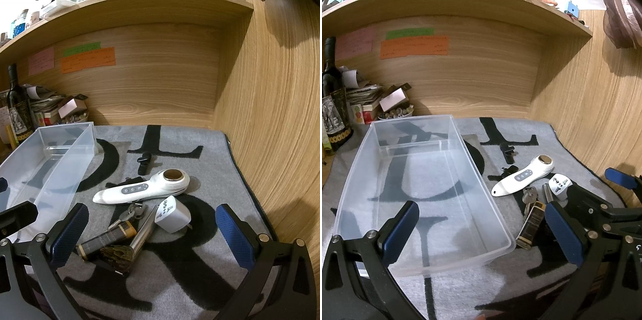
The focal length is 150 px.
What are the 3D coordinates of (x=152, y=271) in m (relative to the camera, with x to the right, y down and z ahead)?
(-0.006, 0.125, 0.137)

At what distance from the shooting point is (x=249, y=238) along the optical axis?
0.208 feet

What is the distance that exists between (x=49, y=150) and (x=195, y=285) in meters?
0.411

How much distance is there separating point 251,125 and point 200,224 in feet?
0.644

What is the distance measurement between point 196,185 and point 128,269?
0.175 meters

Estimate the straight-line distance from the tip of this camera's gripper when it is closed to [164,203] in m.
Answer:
0.070

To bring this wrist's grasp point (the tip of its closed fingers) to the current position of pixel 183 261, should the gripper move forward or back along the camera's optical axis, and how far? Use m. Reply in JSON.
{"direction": "forward", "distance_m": 0.019}

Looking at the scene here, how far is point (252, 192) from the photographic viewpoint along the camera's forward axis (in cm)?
22.9

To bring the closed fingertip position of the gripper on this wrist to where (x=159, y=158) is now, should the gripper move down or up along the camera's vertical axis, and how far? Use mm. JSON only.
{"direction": "up", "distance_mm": 44}

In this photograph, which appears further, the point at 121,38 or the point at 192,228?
the point at 121,38

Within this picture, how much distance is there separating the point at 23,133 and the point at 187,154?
1.544 feet

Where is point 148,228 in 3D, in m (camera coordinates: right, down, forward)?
(-0.013, 0.086, 0.176)

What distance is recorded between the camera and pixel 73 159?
0.220 meters

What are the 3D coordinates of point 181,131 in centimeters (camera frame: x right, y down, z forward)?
(5.7, -7.5, 40.0)

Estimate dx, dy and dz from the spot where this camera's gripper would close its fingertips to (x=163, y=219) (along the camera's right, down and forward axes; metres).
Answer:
(0.011, 0.029, 0.039)

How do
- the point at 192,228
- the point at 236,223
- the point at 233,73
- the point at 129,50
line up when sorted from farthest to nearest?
the point at 129,50 → the point at 233,73 → the point at 192,228 → the point at 236,223

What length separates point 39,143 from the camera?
28.8cm

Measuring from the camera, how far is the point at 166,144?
0.368 metres

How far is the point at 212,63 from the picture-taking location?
14.71 inches

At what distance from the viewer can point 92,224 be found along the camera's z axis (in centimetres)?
18.6

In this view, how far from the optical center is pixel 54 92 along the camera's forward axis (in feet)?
1.360

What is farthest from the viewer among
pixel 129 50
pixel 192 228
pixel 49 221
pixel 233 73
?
pixel 129 50

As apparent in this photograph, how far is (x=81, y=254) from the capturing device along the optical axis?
5.42 inches

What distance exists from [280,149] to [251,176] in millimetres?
89

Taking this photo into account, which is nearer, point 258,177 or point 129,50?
point 258,177

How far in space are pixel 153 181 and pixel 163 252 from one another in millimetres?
105

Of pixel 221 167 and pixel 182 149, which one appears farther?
pixel 182 149
